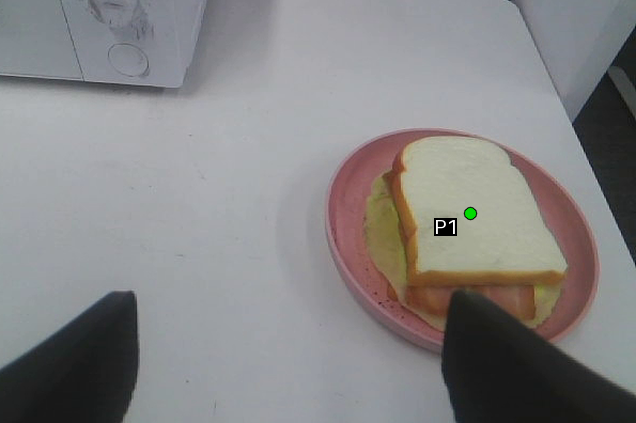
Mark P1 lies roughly 305 millimetres from the fingertips.
